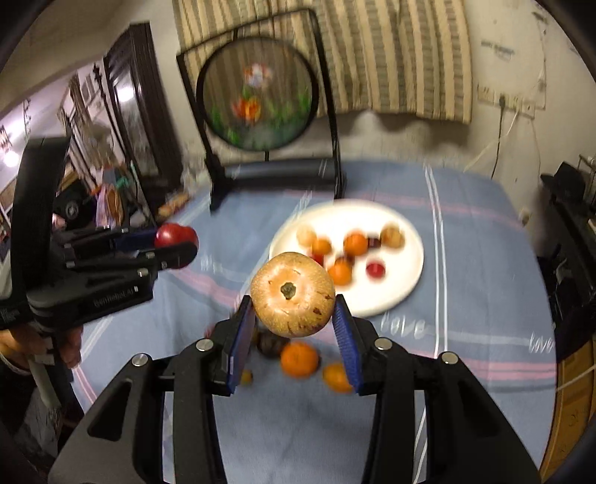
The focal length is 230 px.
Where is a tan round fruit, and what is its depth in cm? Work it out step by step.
Pixel: (292, 291)
Edge pixels: (267, 262), (319, 330)
Size in the image = sqrt((319 - 267)**2 + (330 - 262)**2) = 86 px
True size ~ 4.4 cm
Distance from the camera = focal length * true size / size in the image = 230 * 4.4 / 86 = 11.8 cm
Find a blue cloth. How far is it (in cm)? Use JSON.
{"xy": [479, 293], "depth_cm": 26.3}
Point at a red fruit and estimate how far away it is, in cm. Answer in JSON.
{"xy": [170, 234], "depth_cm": 17.3}
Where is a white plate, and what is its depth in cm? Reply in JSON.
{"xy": [367, 296], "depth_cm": 32.2}
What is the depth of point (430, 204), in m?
0.429
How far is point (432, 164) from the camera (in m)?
0.945
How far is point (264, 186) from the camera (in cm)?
59.6
